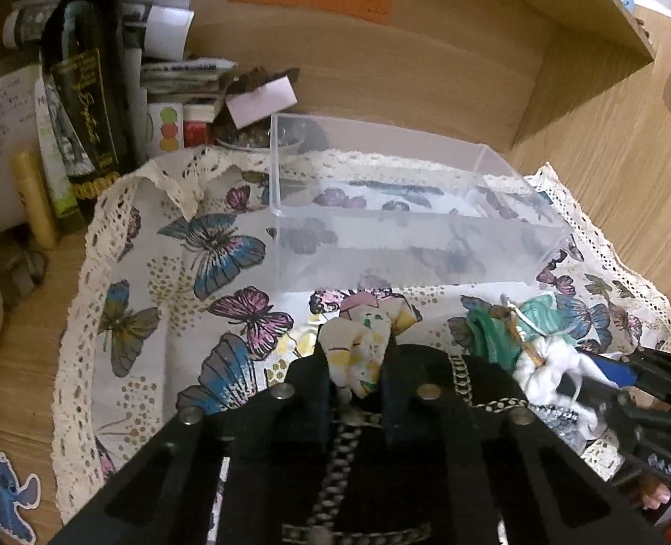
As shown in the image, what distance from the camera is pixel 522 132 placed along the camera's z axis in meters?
0.445

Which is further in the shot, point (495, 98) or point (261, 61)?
point (495, 98)

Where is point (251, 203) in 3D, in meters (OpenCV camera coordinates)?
(-0.078, -0.063, 0.269)

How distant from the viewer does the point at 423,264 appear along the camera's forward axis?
0.215 metres

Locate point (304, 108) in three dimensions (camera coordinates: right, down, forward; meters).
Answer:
(-0.044, -0.218, 0.362)

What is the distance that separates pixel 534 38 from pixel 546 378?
1.778 ft

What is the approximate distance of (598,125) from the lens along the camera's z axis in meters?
0.291

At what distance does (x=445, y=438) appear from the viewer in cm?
6.1

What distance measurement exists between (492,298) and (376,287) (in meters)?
0.108

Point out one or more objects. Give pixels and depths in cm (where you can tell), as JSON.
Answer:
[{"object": "clear box", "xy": [406, 214]}, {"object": "flowery cloth", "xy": [357, 348], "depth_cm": 10.9}]

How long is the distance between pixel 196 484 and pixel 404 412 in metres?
0.057

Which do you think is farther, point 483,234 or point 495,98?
point 495,98

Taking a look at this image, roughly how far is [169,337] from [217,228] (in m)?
0.109

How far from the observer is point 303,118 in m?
0.261

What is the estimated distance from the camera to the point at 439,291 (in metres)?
0.236

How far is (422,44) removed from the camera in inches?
12.65

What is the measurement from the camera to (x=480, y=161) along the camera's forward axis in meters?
0.325
